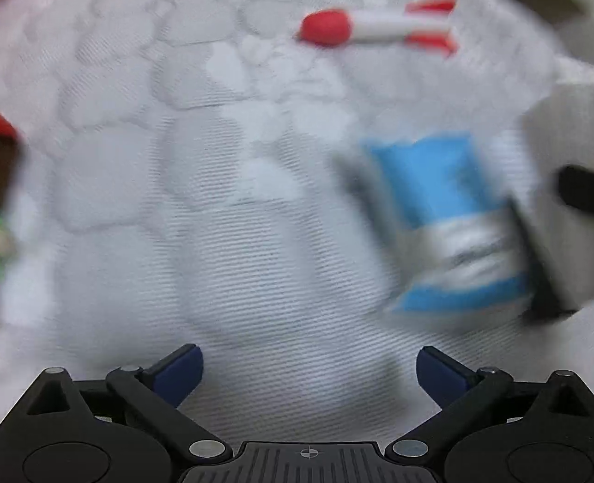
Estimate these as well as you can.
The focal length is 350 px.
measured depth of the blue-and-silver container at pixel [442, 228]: 15.9cm
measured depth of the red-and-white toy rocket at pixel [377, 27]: 24.7cm
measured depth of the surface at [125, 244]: 16.6cm
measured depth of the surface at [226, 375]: 15.5cm
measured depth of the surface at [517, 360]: 19.0cm
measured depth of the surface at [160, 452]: 5.6cm
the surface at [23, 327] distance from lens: 13.4cm
